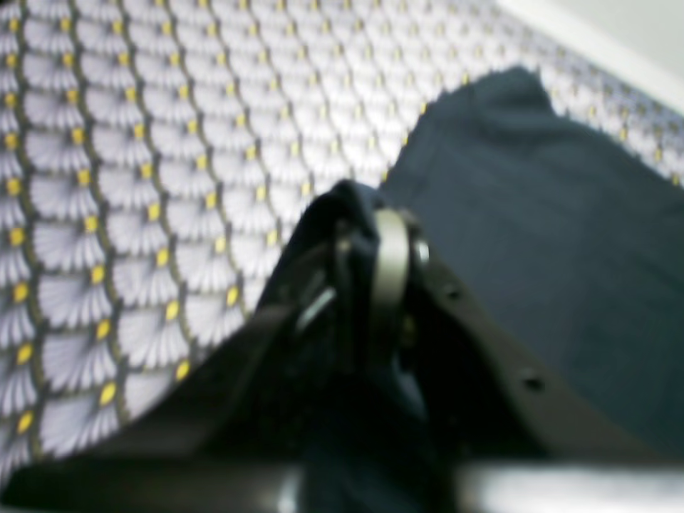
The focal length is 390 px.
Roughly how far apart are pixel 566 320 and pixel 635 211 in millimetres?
130

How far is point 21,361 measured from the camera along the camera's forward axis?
16.5 cm

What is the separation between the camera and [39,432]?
15.6 cm

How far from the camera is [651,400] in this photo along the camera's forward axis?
0.219 metres

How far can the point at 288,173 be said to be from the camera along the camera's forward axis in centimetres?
23.5

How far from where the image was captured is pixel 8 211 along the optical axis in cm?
19.0

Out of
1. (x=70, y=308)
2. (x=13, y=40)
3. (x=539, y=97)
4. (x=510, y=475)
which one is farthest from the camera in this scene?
(x=539, y=97)

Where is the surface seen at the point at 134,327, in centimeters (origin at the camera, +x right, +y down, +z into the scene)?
(-9.2, 3.2, 17.9)

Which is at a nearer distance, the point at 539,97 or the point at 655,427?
the point at 655,427

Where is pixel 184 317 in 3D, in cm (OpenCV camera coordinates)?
(-7.3, 2.8, 18.6)

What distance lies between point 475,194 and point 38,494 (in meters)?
0.258

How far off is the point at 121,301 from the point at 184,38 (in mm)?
186

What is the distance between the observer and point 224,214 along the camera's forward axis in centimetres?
21.3

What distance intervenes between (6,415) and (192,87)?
0.637 feet

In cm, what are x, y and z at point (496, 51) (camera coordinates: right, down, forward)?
(14.1, -18.7, 34.5)

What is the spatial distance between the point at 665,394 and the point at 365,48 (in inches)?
12.59

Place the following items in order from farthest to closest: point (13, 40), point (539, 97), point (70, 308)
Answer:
point (539, 97) > point (13, 40) > point (70, 308)

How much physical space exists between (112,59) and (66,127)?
0.191 feet

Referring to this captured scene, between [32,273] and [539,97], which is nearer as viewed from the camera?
[32,273]

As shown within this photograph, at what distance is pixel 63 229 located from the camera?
191mm

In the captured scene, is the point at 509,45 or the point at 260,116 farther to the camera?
the point at 509,45

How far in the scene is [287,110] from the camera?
0.844 feet

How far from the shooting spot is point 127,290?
0.607 feet
